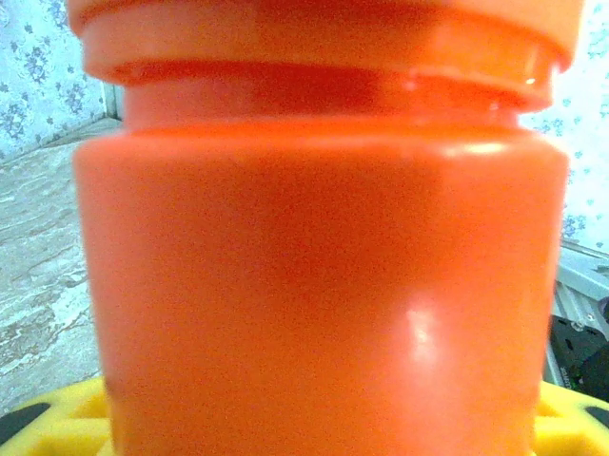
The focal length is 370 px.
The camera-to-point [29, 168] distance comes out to 49.4 cm.
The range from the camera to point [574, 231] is 62.2 cm.
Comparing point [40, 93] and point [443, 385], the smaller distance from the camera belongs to point [443, 385].
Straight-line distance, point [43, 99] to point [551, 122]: 74.9 cm.
